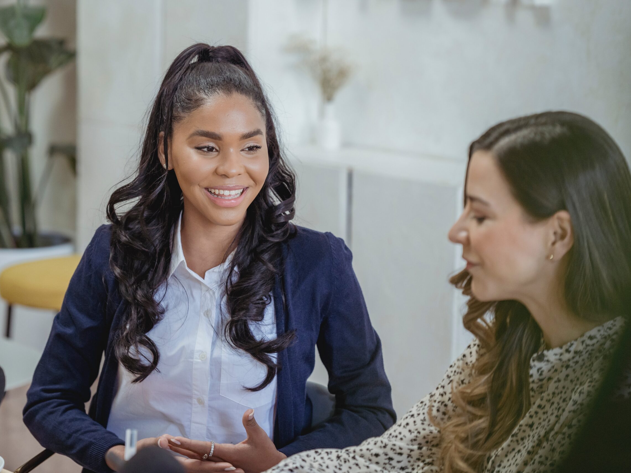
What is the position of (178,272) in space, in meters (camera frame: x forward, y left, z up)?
(1.38, 0.27, -0.07)

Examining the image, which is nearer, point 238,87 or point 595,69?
point 238,87

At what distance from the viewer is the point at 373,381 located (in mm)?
1401

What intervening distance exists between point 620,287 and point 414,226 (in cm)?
178

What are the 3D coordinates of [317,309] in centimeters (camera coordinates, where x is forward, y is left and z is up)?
(138, 0, -15)

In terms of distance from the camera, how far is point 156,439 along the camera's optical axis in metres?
1.22

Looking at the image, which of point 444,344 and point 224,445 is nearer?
point 224,445

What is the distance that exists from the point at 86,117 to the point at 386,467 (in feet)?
9.62

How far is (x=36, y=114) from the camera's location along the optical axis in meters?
4.14

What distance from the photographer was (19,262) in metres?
3.34

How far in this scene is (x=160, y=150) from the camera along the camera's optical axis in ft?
4.44

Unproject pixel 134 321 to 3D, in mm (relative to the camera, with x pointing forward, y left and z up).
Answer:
(1320, 347, -163)

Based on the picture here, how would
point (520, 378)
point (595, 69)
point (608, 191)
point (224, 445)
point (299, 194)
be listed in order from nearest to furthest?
point (608, 191)
point (520, 378)
point (224, 445)
point (595, 69)
point (299, 194)

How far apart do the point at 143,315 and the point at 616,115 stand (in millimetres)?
1730

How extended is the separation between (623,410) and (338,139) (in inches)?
116

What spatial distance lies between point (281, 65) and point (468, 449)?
2.31m

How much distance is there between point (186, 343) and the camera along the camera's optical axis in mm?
1329

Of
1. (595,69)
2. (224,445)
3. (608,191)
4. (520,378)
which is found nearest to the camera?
(608,191)

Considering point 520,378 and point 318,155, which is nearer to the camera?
point 520,378

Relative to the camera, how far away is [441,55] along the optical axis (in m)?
2.85

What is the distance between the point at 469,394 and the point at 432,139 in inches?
81.4

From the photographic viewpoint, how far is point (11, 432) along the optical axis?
274 centimetres

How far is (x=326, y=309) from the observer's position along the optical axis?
54.9 inches
